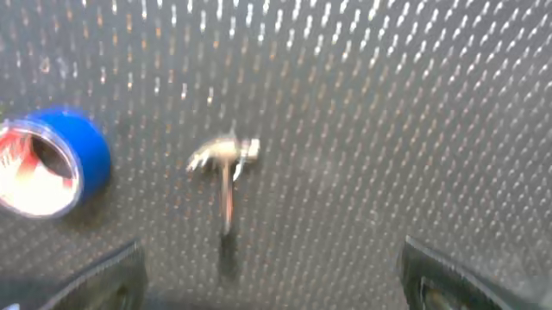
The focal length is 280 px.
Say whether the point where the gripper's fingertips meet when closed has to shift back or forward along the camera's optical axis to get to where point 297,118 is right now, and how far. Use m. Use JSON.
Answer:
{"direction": "forward", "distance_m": 0.175}

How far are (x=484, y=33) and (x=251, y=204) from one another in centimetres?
27.2

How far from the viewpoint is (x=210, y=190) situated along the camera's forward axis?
12.12 inches

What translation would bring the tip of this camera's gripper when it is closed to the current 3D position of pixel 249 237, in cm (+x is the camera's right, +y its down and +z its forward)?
(-2.9, 6.3, 23.2)

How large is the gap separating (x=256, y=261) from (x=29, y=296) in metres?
0.291

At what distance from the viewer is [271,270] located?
35.2cm

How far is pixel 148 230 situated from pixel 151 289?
0.323ft

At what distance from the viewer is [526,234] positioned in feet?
1.063

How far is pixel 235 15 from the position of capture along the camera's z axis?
0.242 meters

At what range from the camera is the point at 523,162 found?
0.289m

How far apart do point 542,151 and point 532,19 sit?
5.17 inches

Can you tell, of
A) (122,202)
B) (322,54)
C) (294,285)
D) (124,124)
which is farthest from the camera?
(294,285)

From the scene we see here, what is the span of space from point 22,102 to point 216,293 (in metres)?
0.305

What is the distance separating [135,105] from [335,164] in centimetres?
20.7

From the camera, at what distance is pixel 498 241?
1.076 ft

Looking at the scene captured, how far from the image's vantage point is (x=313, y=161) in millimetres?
292

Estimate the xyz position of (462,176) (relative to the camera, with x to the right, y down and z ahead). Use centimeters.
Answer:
(19.9, 2.0, 29.5)

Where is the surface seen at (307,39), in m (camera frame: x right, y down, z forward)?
(0.029, -0.104, 0.248)

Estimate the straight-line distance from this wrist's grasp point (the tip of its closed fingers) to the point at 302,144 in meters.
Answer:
0.192

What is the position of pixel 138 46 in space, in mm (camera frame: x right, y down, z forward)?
(-121, -100, 251)

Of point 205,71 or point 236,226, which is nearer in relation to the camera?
point 205,71

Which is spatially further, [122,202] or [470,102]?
[122,202]

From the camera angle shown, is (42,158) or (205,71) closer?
(205,71)

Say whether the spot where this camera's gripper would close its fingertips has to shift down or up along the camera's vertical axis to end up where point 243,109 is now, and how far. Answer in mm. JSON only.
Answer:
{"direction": "up", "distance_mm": 77}

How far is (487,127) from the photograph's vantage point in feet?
0.902

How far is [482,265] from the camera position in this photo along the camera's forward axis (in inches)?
13.46

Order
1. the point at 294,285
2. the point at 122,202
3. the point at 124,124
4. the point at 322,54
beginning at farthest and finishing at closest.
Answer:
the point at 294,285 > the point at 122,202 > the point at 124,124 > the point at 322,54
